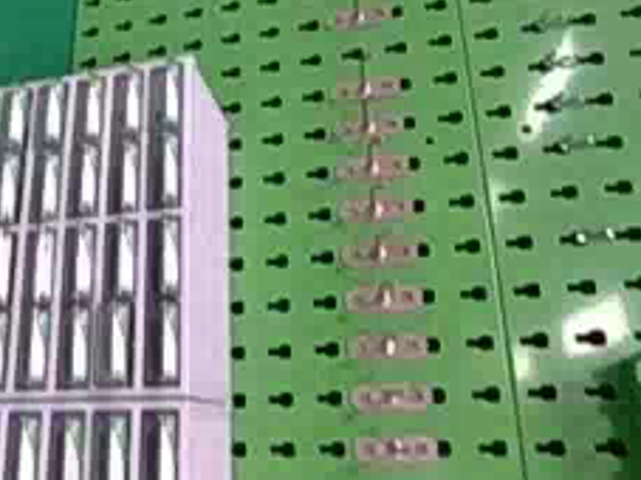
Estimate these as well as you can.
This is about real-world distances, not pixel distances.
Query: what is distance between the spot at pixel x=295, y=289 and the spot at pixel x=9, y=35
Result: About 43.2 centimetres
Query: For this image, determine the depth of the spot at pixel x=424, y=153.
Result: About 69.8 centimetres
Query: Give the depth of the spot at pixel x=125, y=453 relative to the camera.
Result: About 47.4 centimetres
Query: Let me know the depth of the spot at pixel x=518, y=86.
Result: About 71.0 centimetres
Query: The spot at pixel x=295, y=289 is how far from the camera?
Result: About 66.6 centimetres
